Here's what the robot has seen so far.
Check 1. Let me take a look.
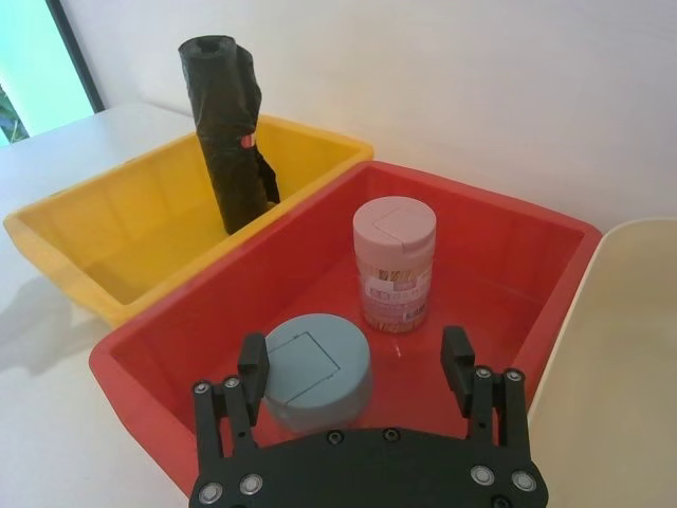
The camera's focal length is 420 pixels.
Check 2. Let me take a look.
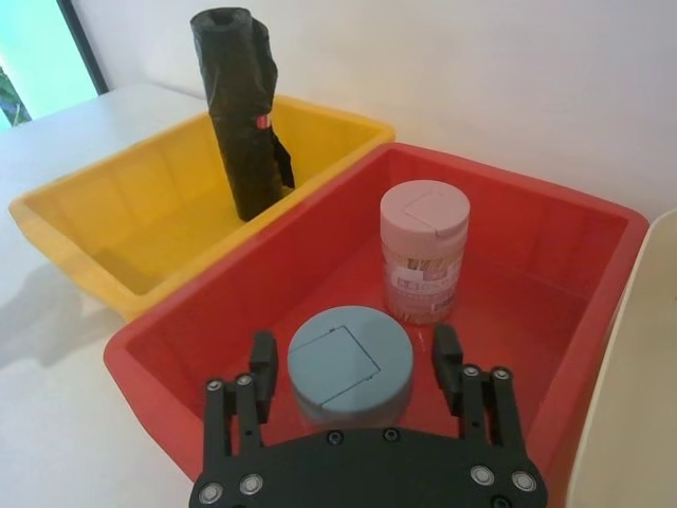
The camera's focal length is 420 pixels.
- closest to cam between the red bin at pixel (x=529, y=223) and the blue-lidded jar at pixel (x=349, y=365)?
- The blue-lidded jar
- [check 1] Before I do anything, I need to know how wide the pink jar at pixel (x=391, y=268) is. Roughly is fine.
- Approx. 0.05 meters
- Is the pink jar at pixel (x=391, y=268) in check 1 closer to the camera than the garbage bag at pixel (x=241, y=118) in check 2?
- Yes
